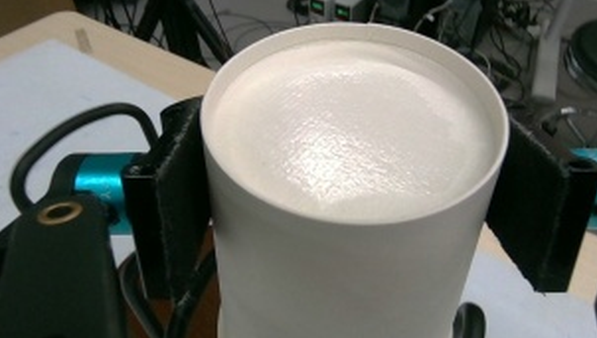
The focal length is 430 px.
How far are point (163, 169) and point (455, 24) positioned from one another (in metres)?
1.634

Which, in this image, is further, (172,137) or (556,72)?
(556,72)

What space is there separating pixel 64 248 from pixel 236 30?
6.035 feet

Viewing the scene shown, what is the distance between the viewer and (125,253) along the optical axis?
0.301m

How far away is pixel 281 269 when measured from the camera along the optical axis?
0.250 feet

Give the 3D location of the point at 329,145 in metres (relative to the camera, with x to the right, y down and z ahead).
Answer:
(0.006, -0.005, 0.081)

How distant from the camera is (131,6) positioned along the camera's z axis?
6.221 ft

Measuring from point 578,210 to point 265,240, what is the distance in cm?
5.4

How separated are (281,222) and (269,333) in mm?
33

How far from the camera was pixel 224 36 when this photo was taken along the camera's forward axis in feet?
5.717

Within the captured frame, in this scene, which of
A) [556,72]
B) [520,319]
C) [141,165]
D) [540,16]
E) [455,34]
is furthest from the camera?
[540,16]

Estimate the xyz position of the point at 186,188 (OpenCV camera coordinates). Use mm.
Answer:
(-21, 4, 84)

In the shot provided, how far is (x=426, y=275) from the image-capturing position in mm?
77

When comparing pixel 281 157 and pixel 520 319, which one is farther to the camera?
pixel 520 319

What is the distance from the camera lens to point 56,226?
6.6 centimetres

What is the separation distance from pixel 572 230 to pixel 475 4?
5.169 feet

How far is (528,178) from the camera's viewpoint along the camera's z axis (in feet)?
0.265

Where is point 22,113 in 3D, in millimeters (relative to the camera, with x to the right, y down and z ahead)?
(-260, -53, 407)

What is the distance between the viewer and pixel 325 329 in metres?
0.082

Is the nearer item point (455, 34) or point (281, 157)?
point (281, 157)

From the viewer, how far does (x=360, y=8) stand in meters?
1.563

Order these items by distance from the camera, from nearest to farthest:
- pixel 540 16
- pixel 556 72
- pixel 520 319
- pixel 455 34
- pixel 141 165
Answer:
pixel 141 165
pixel 520 319
pixel 556 72
pixel 455 34
pixel 540 16
